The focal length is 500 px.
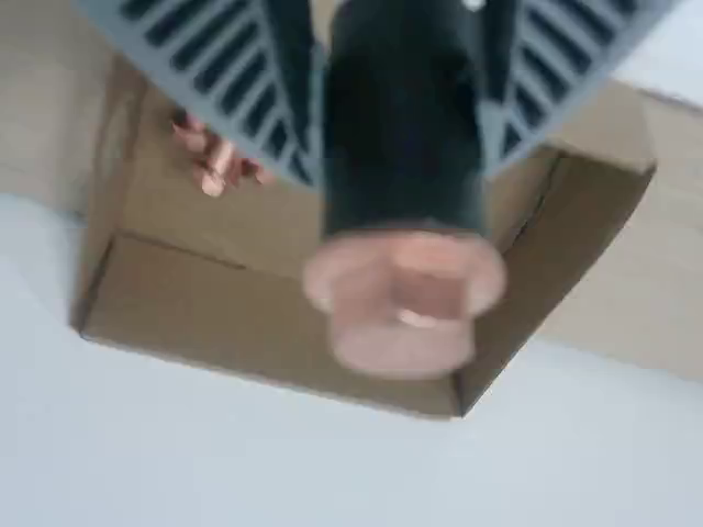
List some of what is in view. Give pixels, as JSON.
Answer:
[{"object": "cardboard box", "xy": [276, 318]}]

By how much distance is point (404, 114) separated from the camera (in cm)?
10.4
